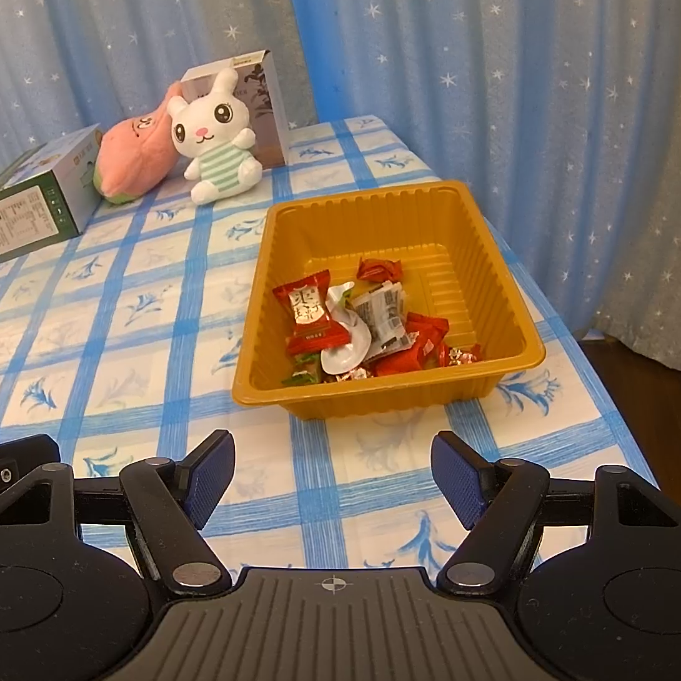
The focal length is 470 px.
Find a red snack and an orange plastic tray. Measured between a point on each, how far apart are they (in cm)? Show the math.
Red snack: at (315, 331), depth ≈ 38.7 cm
Orange plastic tray: at (429, 227), depth ≈ 50.5 cm
Offset in the image plane ≈ 16.7 cm
Depth offset = 50.5 - 38.7 = 11.8 cm
Total distance = sqrt(offset in the image plane^2 + depth offset^2) = sqrt(16.7^2 + 11.8^2) = 20.4 cm
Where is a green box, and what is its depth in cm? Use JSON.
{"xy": [44, 198], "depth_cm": 64.1}
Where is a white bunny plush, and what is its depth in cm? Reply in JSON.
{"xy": [210, 130], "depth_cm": 61.2}
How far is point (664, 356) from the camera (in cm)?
116.2
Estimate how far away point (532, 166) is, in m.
0.894
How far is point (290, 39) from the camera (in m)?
0.772
